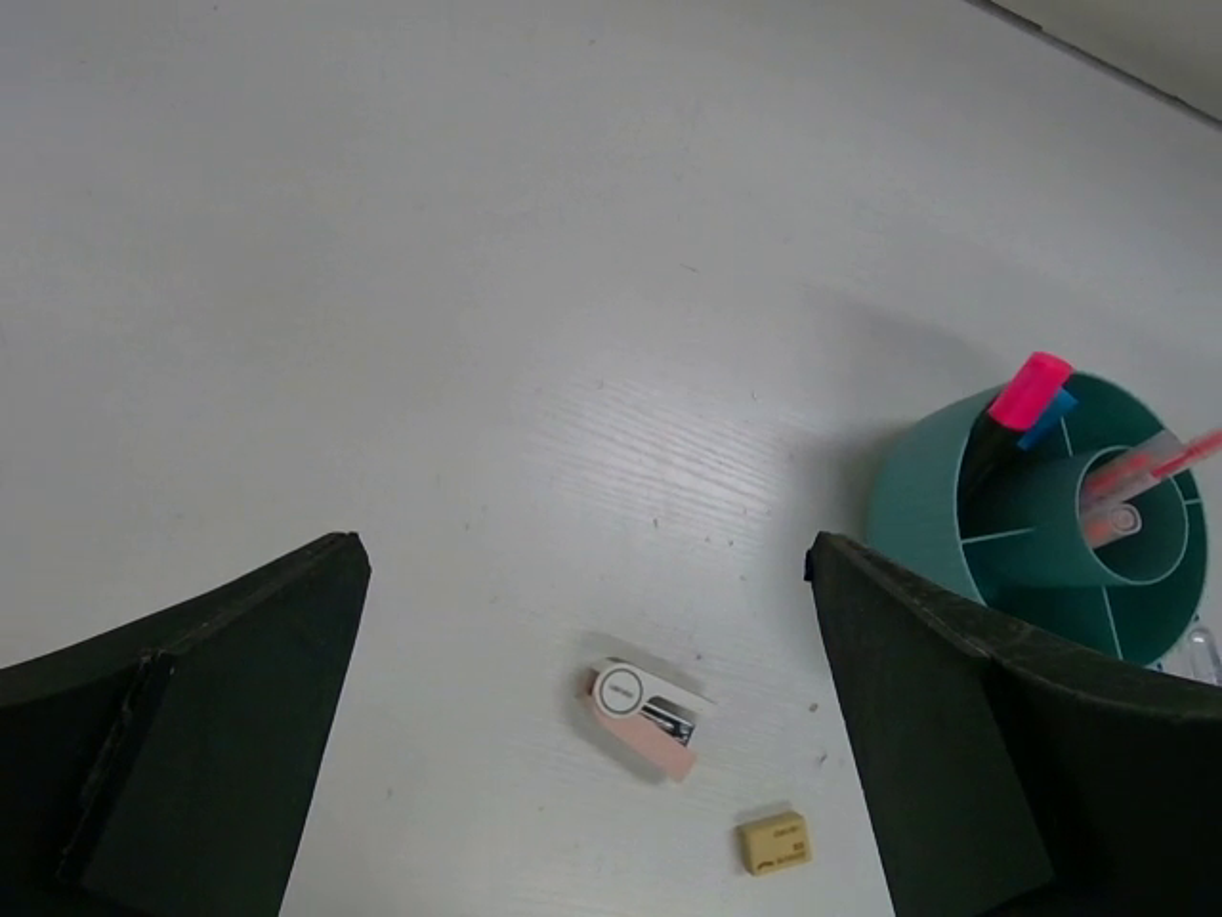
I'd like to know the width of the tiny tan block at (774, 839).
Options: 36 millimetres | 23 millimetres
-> 36 millimetres
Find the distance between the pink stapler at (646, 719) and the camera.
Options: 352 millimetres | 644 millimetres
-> 352 millimetres
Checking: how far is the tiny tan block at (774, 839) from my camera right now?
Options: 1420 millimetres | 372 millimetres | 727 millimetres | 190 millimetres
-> 372 millimetres
